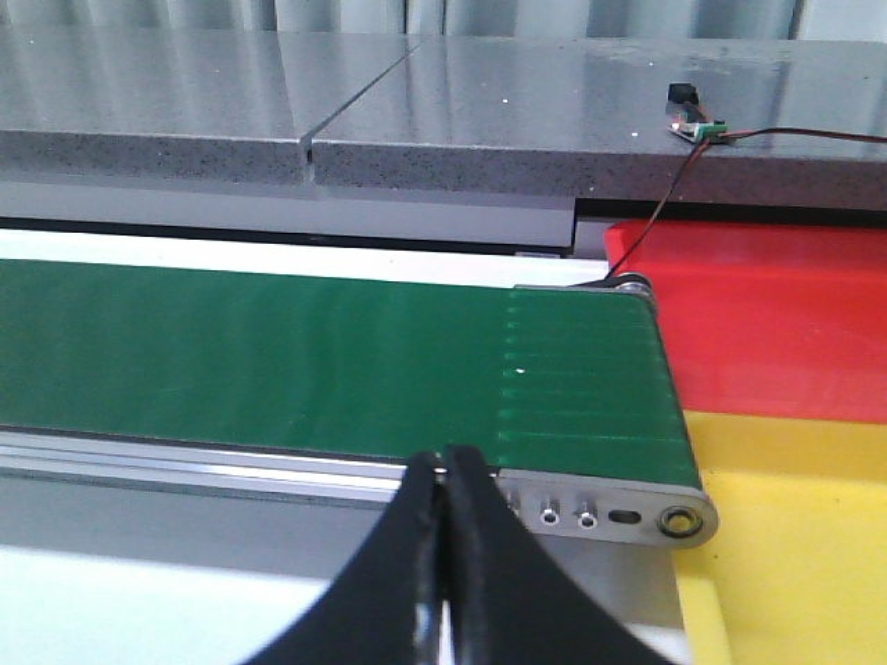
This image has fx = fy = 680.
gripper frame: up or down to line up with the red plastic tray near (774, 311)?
Down
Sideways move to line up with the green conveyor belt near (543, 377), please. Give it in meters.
0.043m to the right
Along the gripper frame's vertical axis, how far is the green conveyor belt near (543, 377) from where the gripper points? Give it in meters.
0.064m down
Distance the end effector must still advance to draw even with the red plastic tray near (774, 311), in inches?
About 14.4in
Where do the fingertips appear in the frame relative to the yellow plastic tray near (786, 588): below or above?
Above
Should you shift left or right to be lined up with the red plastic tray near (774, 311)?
Right
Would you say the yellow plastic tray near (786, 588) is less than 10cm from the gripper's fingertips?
No
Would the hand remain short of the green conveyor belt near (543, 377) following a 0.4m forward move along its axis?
No
